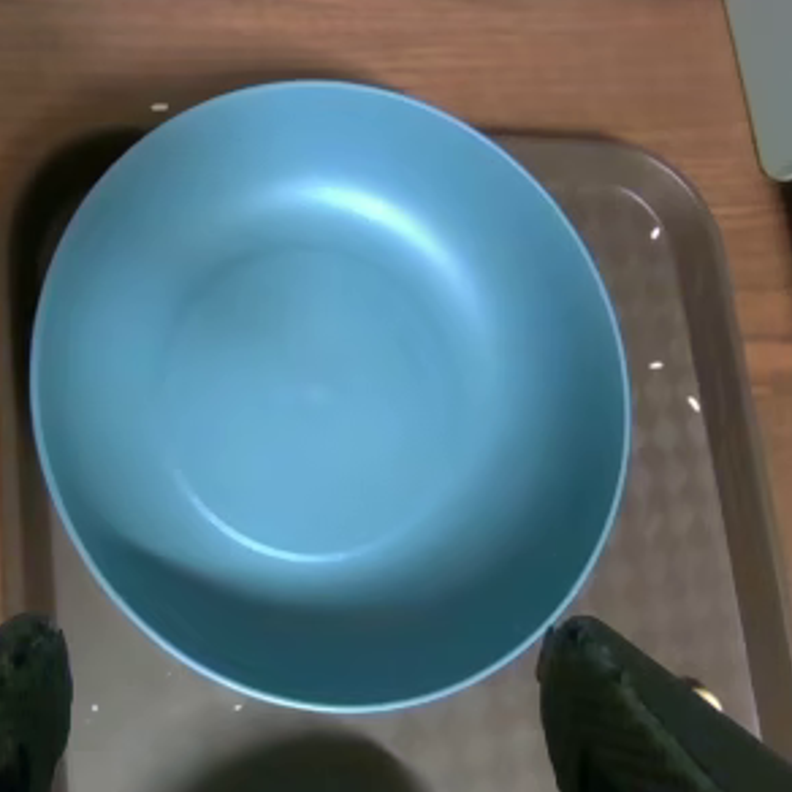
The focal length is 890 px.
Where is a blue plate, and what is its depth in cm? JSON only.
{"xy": [329, 367], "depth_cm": 32.9}
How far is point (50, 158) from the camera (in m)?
0.316
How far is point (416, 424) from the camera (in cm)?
33.6
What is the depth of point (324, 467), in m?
0.321
